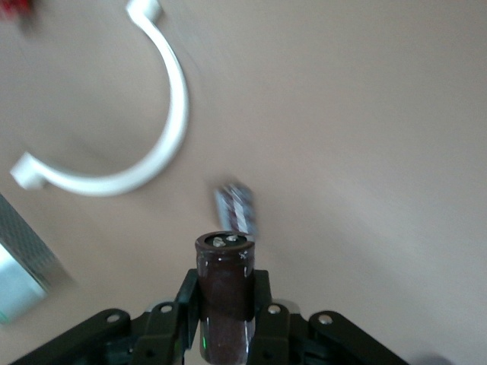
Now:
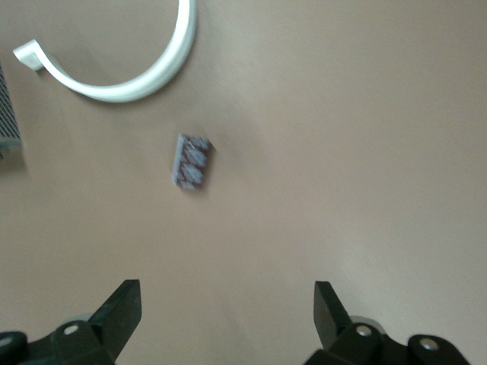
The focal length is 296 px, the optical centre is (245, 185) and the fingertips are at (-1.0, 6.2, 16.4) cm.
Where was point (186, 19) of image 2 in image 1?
[182, 91]
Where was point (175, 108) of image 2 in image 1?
[196, 164]
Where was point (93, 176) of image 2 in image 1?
[143, 261]
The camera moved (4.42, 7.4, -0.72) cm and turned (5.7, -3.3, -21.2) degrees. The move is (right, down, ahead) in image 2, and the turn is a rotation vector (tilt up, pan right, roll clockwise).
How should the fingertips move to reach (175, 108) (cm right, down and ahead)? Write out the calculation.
Match in image 1: (196, 164)
Lens distortion: small
With the camera's turn undone = (196, 164) rotated by (-5.7, 3.3, 21.2) degrees = (219, 180)
Disparity in y = 180 - 108 = 72 px
Pixels from centre = 180 - 185 = -5 px
Depth = (focal length · move down - pixels from centre · move ahead) / disparity = (296 · 7.4 - (-5) · (-0.72)) / 72 = (2190.4 - 3.6) / 72 = 2186.8 / 72 = 30.4 cm
Right of the camera = (x - centre x) · depth / focal length = (175 - 245) · 30.4 / 296 = -7.2 cm
Down from the camera = (y - centre y) · depth / focal length = (108 - 185) · 30.4 / 296 = -7.9 cm
Offset = (right, down, depth) - fingertips = (-7.2, -7.9, 30.4) - (-1.0, 6.2, 16.4) = (-6.2, -14.1, 14.0) cm
Between the fingers? no
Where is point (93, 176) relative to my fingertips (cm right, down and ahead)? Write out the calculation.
Match in image 1: (143, 261)
Lens distortion: small
With the camera's turn undone = (143, 261) rotated by (-5.7, 3.3, 21.2) degrees = (133, 251)
Disparity in y = 251 - 176 = 75 px
Pixels from centre = 251 - 185 = 66 px
Depth = (focal length · move down - pixels from centre · move ahead) / disparity = (296 · 7.4 - 66 · (-0.72)) / 75 = (2190.4 - (-47.52)) / 75 = 2237.92 / 75 = 29.8 cm
Right of the camera ≈ -15.5 cm
Down from the camera ≈ -1.0 cm
Offset = (right, down, depth) - fingertips = (-15.5, -1.0, 29.8) - (-1.0, 6.2, 16.4) = (-14.5, -7.2, 13.4) cm
Between the fingers? no
